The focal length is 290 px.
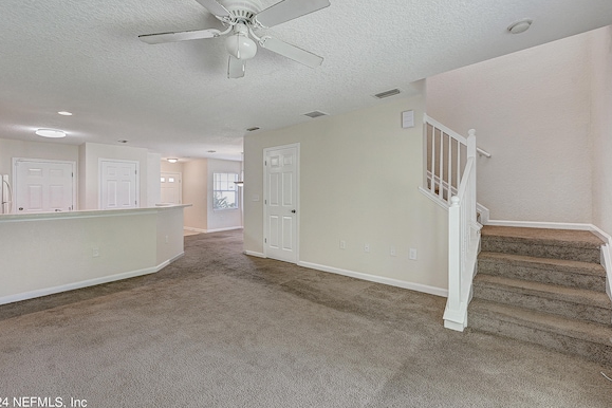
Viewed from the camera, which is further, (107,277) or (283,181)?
(283,181)

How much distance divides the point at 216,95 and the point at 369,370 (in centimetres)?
318

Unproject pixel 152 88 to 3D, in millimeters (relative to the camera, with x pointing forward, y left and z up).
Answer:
(3120, 1672, 1270)

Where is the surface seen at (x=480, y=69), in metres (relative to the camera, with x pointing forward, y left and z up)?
(3.96, -2.46, 1.90)

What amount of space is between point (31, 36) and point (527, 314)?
4423 mm

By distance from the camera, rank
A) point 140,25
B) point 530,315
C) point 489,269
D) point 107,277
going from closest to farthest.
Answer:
point 140,25, point 530,315, point 489,269, point 107,277

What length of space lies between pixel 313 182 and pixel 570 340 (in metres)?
3.41

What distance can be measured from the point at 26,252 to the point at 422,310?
4.58m

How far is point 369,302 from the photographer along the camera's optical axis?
3.19 meters

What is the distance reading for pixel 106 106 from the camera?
371cm

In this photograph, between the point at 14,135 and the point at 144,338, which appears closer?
the point at 144,338

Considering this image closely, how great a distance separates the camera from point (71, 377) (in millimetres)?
1930

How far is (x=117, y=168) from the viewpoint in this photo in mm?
6701

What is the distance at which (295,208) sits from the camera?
16.2ft

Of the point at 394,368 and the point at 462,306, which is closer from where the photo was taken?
the point at 394,368

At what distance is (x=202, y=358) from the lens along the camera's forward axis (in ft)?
7.05

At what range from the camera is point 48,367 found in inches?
80.6

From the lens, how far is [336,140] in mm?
4327

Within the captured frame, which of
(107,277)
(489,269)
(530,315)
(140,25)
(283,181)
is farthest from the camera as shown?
(283,181)

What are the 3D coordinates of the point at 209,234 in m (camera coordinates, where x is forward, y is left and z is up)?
(8.62, 2.86, -0.88)

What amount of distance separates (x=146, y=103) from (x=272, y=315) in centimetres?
301

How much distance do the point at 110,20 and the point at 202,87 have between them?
1233 mm

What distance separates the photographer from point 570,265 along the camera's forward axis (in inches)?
98.4
